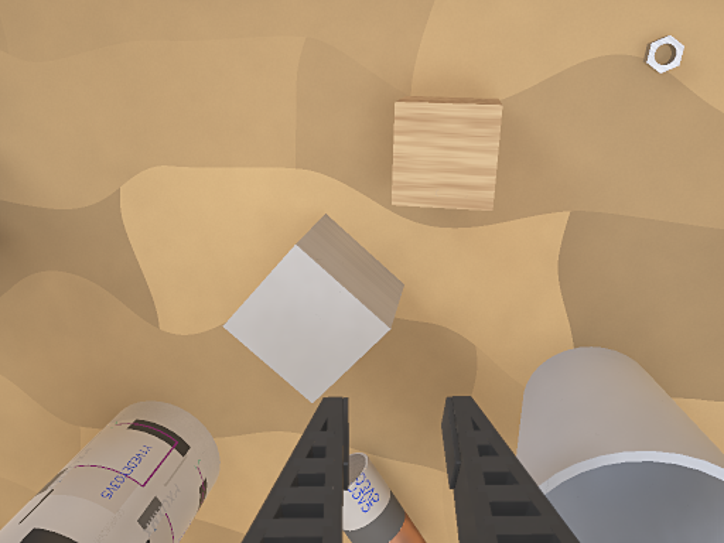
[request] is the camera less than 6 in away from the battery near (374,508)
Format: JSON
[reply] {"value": false}
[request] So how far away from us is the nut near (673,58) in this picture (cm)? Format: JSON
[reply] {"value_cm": 18.4}
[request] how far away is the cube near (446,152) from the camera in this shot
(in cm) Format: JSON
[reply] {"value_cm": 17.9}
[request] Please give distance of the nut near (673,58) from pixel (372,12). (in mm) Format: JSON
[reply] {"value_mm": 97}
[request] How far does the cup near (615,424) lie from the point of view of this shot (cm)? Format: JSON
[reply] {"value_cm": 16.2}
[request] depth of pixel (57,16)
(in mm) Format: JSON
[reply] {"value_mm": 218}
